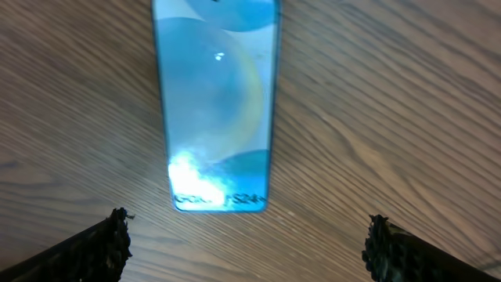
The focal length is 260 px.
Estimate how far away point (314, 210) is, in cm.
21.9
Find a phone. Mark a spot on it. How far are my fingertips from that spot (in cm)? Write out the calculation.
Where the fingertips would meet: at (248, 231), depth ≈ 9.5 cm
Phone: at (216, 34), depth ≈ 15.3 cm
Ahead = object depth − fingertip depth = 15.3 − 9.5 = 5.8 cm
Right of the fingertips ≈ -2.0 cm
Down from the fingertips ≈ -9.8 cm
Distance = √(ahead² + right² + down²) = √(5.8² + (-2.0)² + (-9.8)²) = 11.6 cm
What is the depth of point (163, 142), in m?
0.189
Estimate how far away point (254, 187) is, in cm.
19.5
